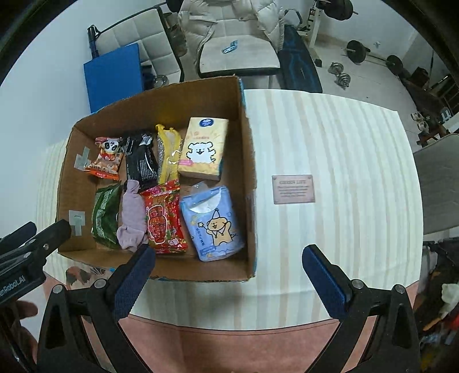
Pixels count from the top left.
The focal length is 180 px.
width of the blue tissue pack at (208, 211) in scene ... 7 cm
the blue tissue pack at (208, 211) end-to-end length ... 9 cm
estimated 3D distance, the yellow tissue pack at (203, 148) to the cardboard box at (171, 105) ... 9 cm
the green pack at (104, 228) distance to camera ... 24 cm
